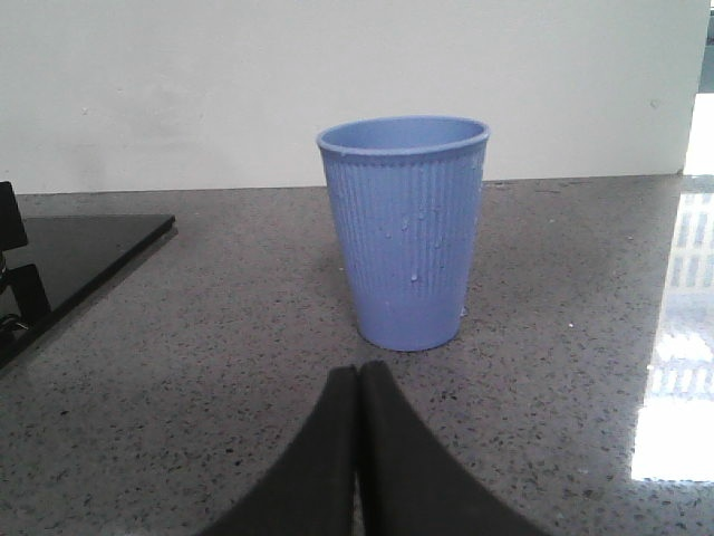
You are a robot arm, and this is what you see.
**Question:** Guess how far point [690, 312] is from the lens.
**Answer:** 0.302 m

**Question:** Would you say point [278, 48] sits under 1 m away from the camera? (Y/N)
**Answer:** Y

